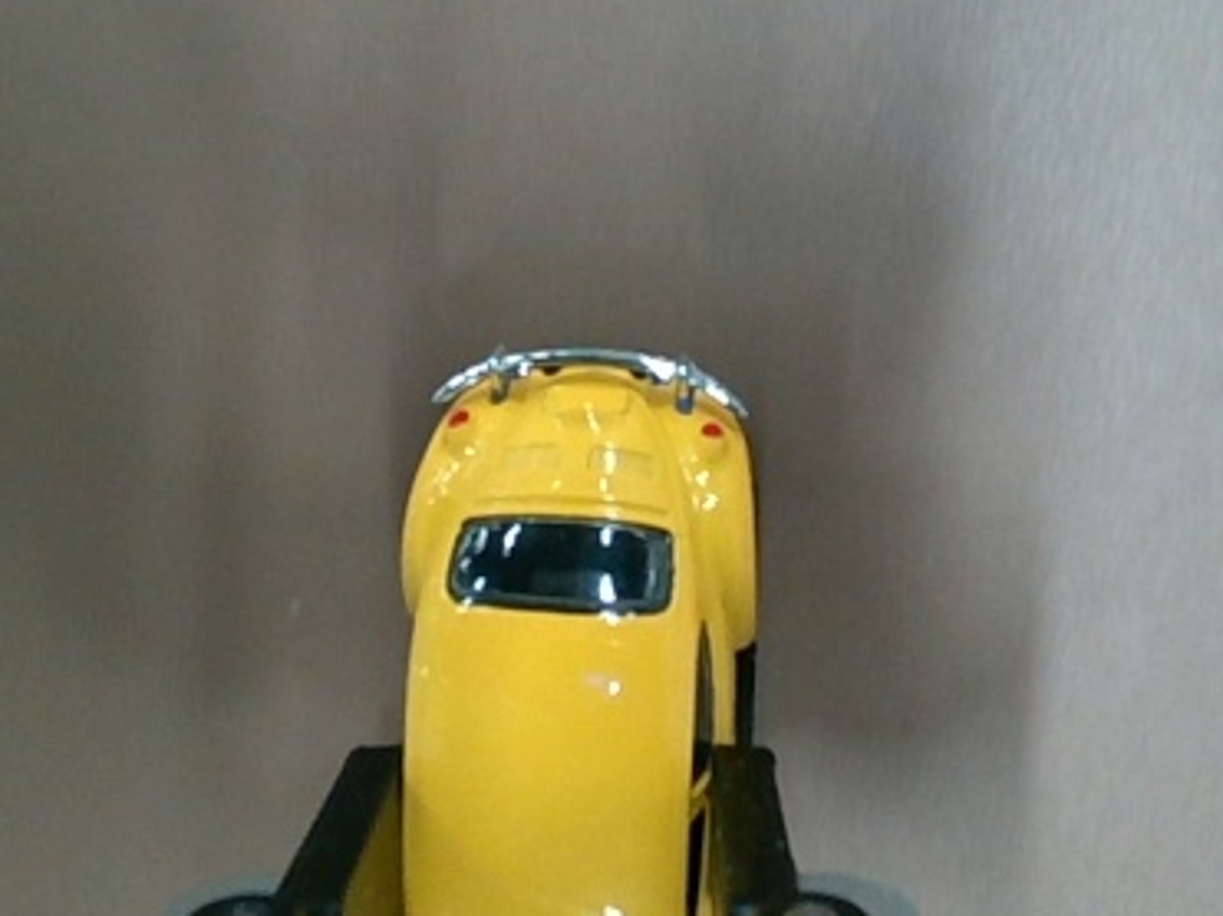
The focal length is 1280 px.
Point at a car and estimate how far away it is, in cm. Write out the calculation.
Location: (578, 545)
Edges: (406, 728), (745, 736)
Size in pixels = √((745 − 406)² + (736 − 728)²) = 339 px
Real size ≈ 4.1 cm
Distance = focal length × real size ÷ size in pixels = 1280 × 4.1 ÷ 339 = 15.5 cm
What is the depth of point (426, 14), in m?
0.17
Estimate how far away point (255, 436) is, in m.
0.18
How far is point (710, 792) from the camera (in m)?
0.15
